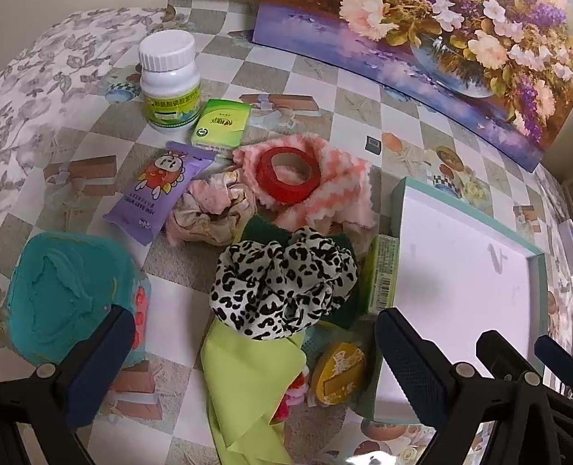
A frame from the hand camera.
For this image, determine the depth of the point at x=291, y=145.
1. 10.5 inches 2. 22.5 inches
1
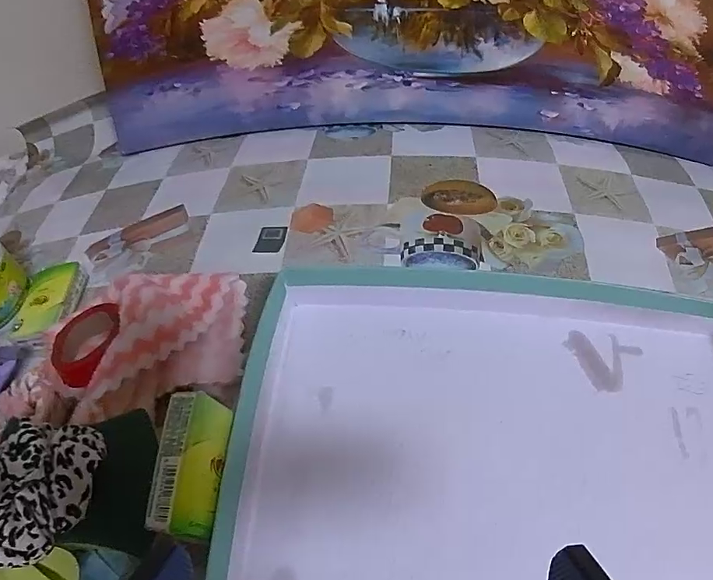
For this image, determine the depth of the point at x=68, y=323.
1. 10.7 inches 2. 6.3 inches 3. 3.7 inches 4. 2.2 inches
1
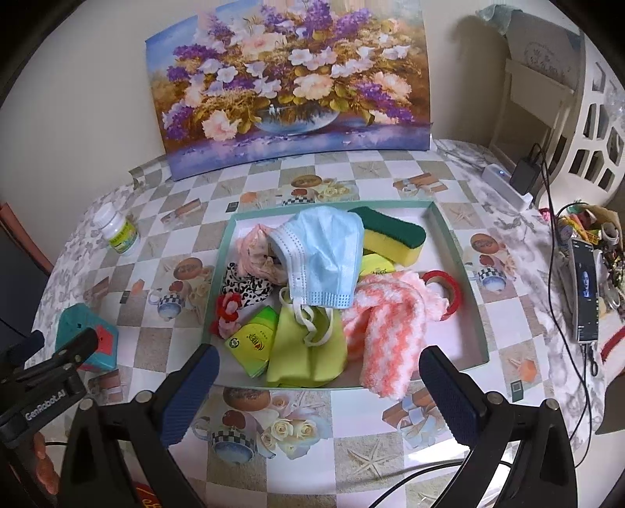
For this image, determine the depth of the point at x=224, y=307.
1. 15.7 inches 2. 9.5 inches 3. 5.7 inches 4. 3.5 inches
2
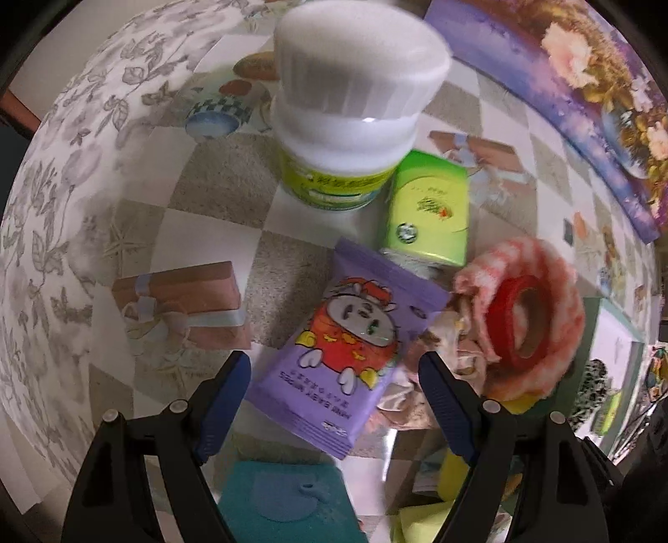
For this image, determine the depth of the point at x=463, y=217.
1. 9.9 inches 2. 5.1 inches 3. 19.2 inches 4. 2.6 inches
2
